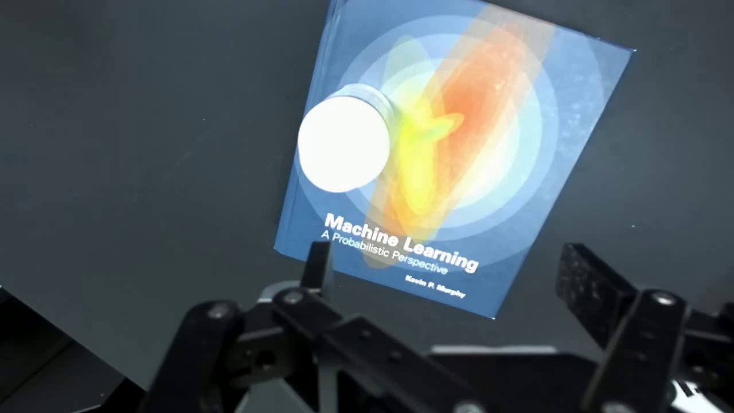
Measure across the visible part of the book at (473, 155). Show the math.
Actual span ≈ 21.2 cm
Edges: (306, 104), (564, 184)
Span in pixels = √((564 - 306)² + (184 - 104)²) = 270 px
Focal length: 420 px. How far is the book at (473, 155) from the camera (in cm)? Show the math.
Depth = focal length × actual span / span in pixels = 420 × 21.2 / 270 = 33.0 cm
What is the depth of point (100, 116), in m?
0.39
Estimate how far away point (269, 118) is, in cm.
37.5
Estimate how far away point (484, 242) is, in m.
0.36
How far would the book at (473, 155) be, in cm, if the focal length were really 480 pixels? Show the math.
Depth = focal length × actual span / span in pixels = 480 × 21.2 / 270 = 37.7 cm
